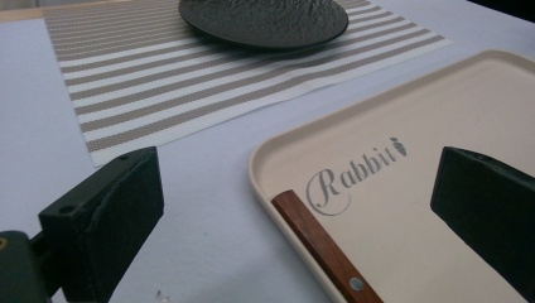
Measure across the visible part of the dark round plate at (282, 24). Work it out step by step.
Real size ≈ 18.0 cm
Opposite edges: (191, 24), (347, 24)
Size in pixels = 347 - 191 = 156 px
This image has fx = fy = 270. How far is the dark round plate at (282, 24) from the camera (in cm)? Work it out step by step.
Depth = focal length × real size / size in pixels = 270 × 18.0 / 156 = 31.2 cm
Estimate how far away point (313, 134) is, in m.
0.21
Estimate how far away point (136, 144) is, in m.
0.20
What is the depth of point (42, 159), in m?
0.18
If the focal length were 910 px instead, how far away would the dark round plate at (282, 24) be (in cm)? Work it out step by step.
Depth = focal length × real size / size in pixels = 910 × 18.0 / 156 = 105.0 cm
